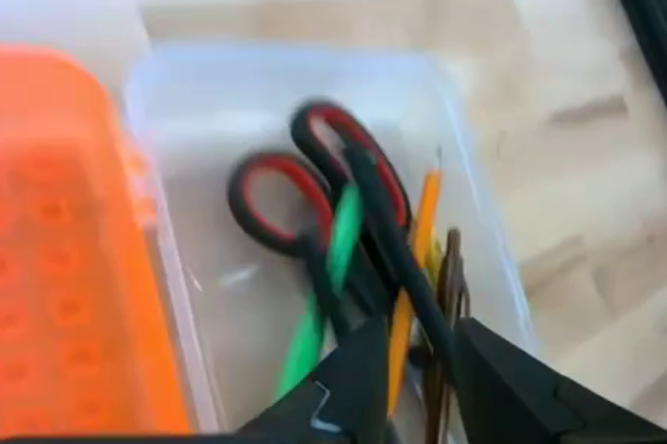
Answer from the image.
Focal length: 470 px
Operator: Which way should the wrist shift in the image, right or left, to go from hovering above the green pen near x=306, y=345 to hovering above the orange lid near x=46, y=361?
Options: right | left
Robot: left
Operator: Which way would a fan aimed from the orange lid near x=46, y=361 at the orange pencil near x=402, y=316 push the air, right or left as seen by the camera?
Options: right | left
Robot: right
